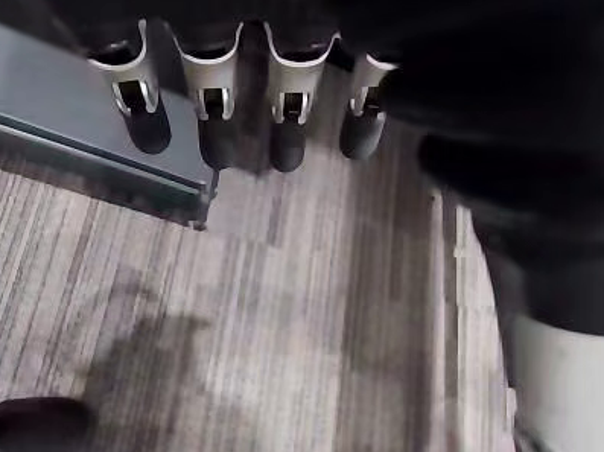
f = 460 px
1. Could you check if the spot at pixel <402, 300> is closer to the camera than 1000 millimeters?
yes
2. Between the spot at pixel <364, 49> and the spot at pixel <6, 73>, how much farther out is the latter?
402 millimeters
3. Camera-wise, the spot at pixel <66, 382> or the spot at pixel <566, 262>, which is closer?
the spot at pixel <566, 262>
